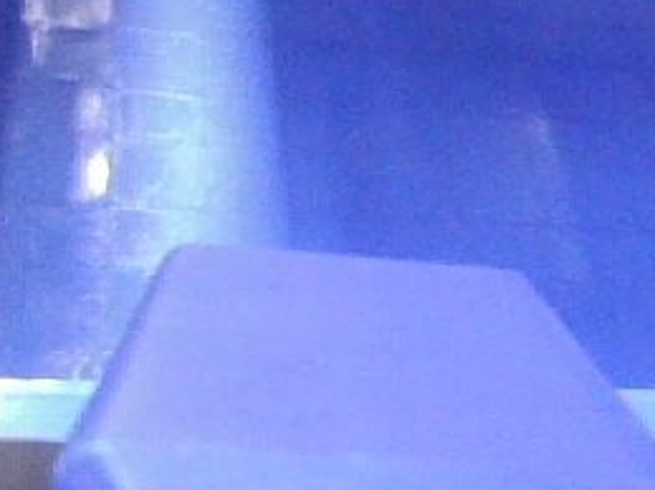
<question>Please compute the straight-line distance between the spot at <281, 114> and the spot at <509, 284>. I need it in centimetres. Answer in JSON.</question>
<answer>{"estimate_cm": 36.3}</answer>
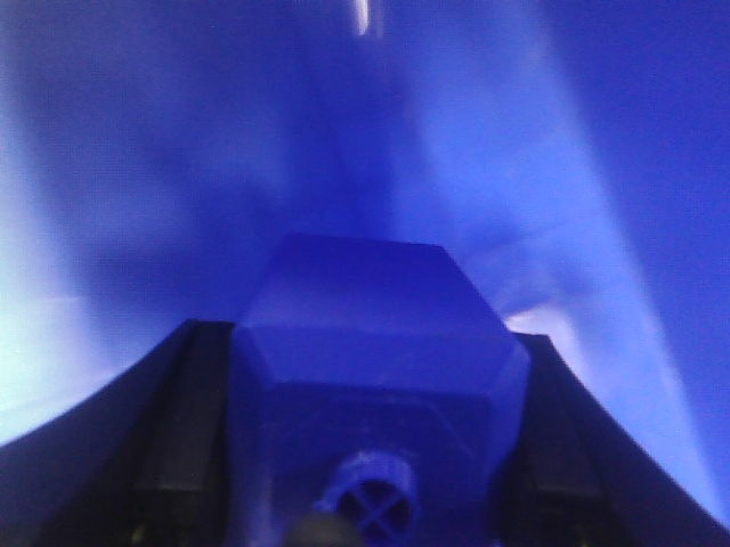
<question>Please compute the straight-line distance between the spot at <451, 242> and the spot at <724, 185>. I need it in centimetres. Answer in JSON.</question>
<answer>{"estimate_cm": 8.2}</answer>
